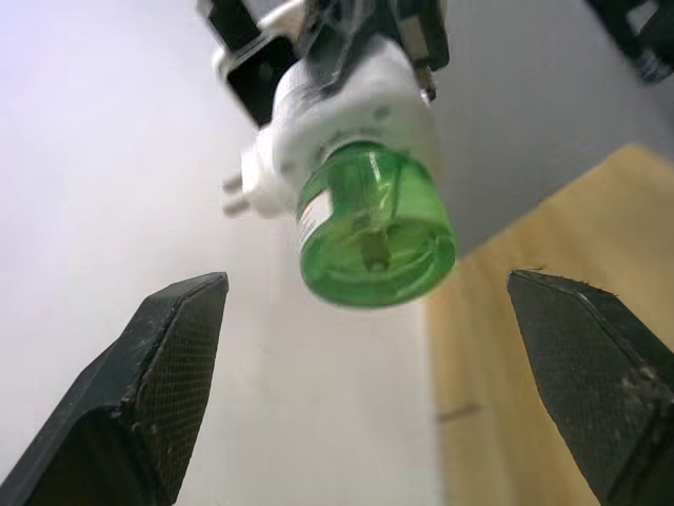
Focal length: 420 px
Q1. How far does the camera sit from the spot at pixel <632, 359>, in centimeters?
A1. 6.3 centimeters

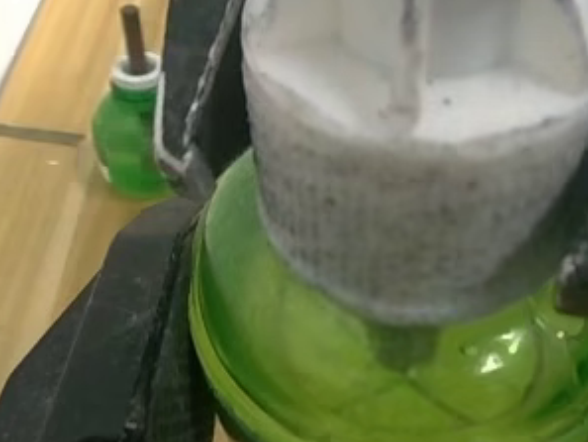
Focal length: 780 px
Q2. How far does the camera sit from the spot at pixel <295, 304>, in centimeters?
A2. 6.3 centimeters

